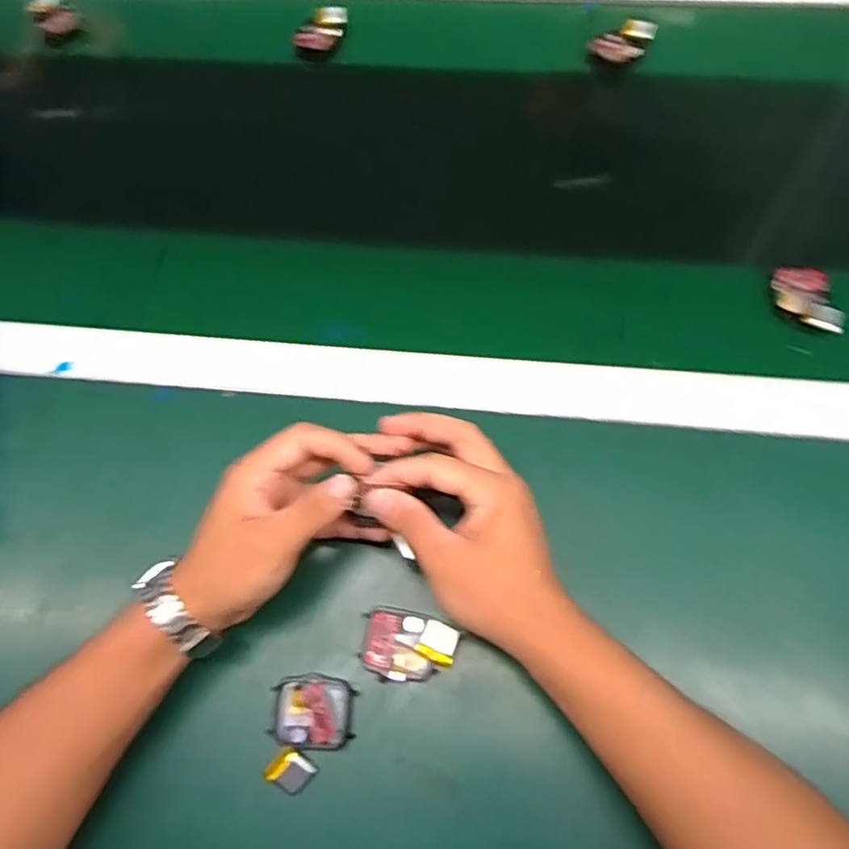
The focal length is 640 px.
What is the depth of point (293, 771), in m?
0.351
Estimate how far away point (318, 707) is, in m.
0.362
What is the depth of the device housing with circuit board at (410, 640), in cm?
37.8
